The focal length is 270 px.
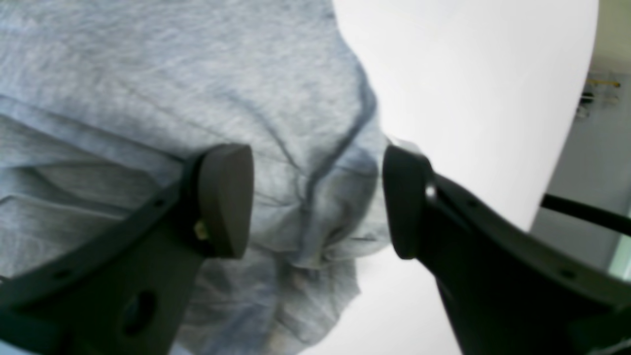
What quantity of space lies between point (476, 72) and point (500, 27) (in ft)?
0.137

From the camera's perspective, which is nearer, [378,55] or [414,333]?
[378,55]

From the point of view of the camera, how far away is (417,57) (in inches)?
7.86

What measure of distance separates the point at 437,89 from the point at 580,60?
0.183 meters

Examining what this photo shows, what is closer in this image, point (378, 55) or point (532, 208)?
point (378, 55)

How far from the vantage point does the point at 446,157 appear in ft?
0.750

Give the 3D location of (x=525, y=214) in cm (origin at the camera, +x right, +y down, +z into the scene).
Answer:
(22.3, 3.9, 28.5)

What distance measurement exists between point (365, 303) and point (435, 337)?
0.104 m

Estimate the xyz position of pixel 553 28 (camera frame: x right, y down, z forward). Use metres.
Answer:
(0.216, -0.136, 0.242)

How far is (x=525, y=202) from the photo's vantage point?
28.1 cm

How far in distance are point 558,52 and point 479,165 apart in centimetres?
13.4

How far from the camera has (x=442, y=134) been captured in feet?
0.729

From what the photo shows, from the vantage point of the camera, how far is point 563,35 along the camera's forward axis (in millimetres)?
249

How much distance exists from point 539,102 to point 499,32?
0.084 meters

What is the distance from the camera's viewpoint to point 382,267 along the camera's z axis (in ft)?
0.744

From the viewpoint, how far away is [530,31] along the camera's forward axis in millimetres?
233

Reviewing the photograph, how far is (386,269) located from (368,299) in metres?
0.030

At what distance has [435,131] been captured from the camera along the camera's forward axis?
0.219m

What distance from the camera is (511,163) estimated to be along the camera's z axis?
0.851 ft

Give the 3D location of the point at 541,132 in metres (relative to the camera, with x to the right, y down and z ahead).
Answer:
(0.223, -0.045, 0.265)
